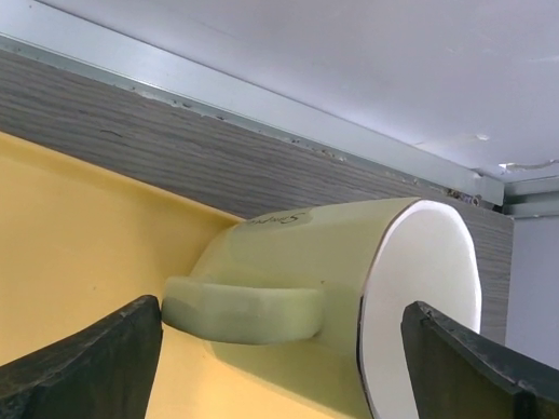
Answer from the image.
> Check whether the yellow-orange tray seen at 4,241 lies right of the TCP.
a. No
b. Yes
a
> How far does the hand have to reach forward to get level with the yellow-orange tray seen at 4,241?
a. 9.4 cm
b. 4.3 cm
b
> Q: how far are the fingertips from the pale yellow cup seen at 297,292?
1.2 cm.
